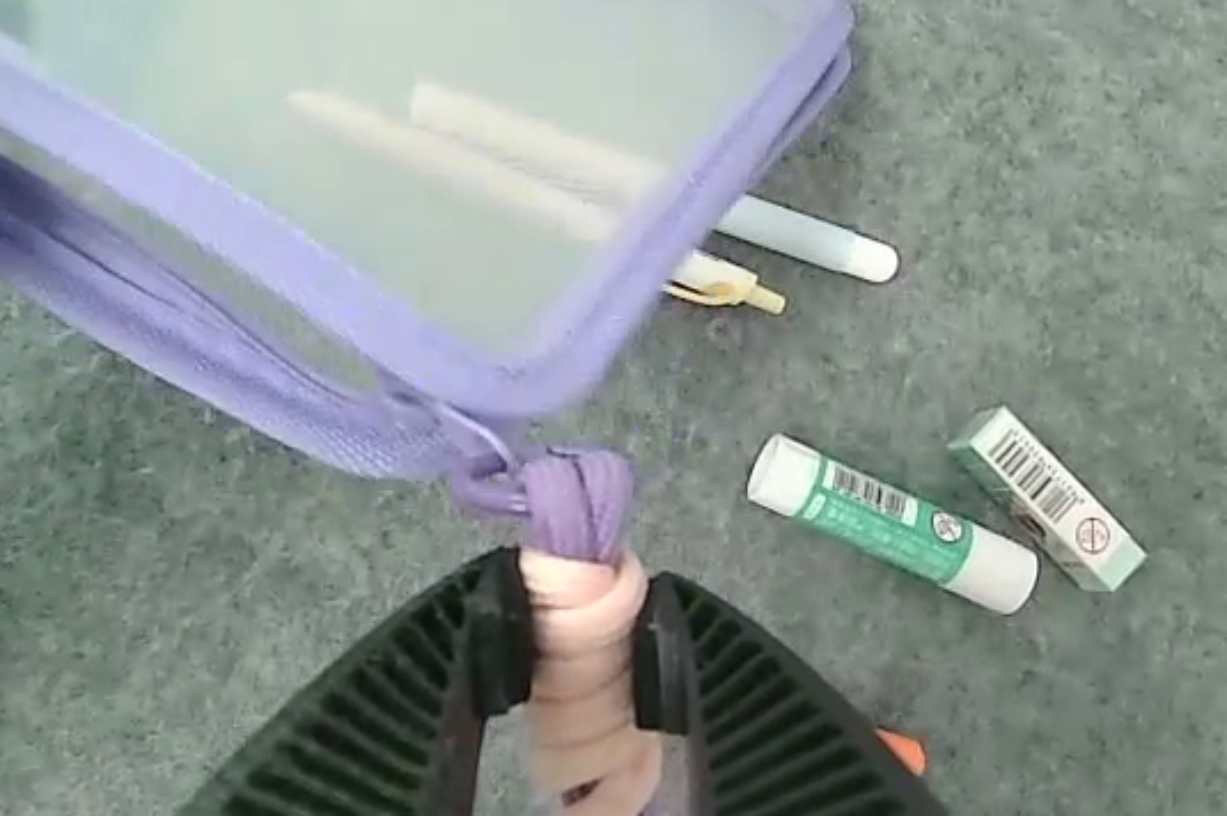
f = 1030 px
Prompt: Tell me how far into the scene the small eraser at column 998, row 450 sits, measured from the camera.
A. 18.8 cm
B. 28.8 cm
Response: B.

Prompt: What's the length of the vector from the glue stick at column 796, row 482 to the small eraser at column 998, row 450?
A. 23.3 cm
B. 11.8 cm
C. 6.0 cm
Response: C.

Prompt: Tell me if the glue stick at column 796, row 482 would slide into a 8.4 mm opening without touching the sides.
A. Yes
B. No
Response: B.

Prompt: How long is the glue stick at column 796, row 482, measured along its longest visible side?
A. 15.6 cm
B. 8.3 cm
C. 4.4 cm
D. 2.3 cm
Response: B.

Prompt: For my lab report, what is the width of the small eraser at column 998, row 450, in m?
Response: 0.020 m.

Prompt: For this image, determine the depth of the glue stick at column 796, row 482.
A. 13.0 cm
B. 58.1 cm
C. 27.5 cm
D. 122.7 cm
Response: C.

